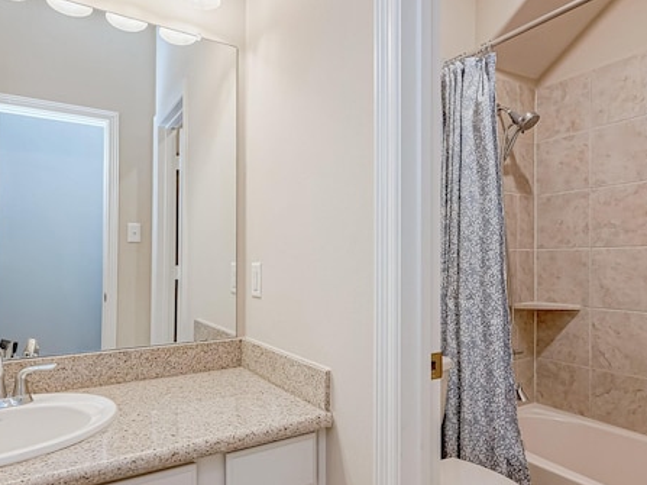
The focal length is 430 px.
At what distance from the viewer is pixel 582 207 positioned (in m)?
2.20

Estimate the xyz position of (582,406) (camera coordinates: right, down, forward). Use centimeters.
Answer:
(130, 83, 217)

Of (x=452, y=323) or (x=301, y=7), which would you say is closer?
(x=301, y=7)

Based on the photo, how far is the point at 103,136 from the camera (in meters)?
1.39

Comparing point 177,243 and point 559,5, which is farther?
point 559,5

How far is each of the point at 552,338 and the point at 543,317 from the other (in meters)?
0.11

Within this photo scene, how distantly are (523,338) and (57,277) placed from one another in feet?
7.23

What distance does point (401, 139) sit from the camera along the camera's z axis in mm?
926

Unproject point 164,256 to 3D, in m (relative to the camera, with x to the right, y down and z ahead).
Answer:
(-0.56, 0.05, 1.50)

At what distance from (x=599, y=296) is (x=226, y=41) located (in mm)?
2041

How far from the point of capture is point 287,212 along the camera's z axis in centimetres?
131

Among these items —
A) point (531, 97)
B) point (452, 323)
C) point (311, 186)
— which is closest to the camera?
point (311, 186)

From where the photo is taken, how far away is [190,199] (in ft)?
5.06

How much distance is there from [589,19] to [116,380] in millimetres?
2585

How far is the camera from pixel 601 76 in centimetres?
216

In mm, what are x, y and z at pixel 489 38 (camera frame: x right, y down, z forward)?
(782, -960, 2105)

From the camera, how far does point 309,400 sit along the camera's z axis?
114 cm

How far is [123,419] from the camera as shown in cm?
100

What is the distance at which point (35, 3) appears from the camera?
4.15 feet

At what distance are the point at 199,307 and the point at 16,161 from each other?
0.70m

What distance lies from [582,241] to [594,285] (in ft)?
0.75

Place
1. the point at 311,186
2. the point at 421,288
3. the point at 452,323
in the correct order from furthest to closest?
1. the point at 452,323
2. the point at 311,186
3. the point at 421,288

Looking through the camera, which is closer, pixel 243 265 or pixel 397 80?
pixel 397 80
